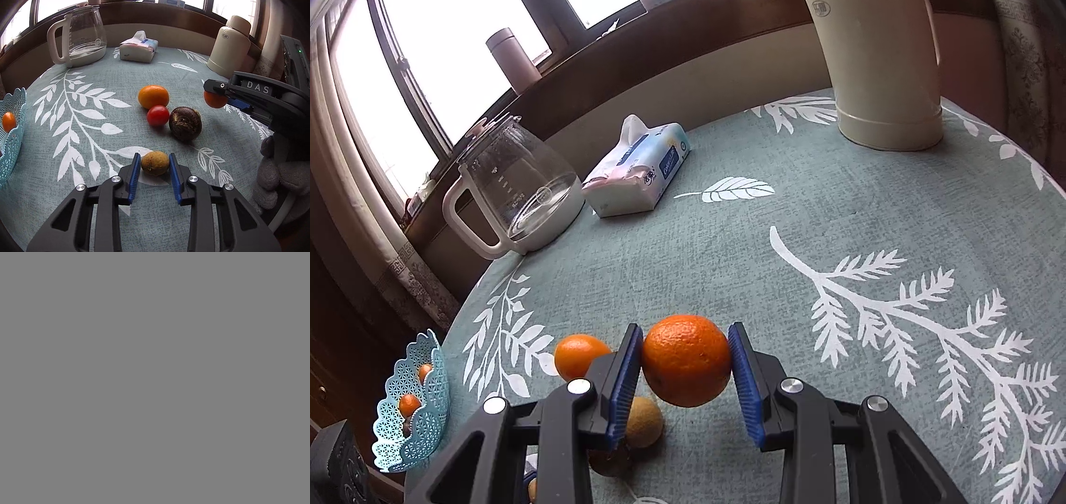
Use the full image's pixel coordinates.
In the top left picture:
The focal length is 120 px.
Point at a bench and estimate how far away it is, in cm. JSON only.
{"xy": [96, 81], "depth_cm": 20.6}
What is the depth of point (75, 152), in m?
0.118
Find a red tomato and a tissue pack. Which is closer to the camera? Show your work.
Red tomato: at (158, 115), depth ≈ 14.4 cm
Tissue pack: at (138, 49), depth ≈ 26.5 cm
Compare the depths: 14.4 < 26.5
Closer: red tomato
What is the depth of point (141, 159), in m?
0.127
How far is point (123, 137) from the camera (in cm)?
14.2
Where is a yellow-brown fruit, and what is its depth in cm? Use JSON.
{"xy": [155, 163], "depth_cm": 10.7}
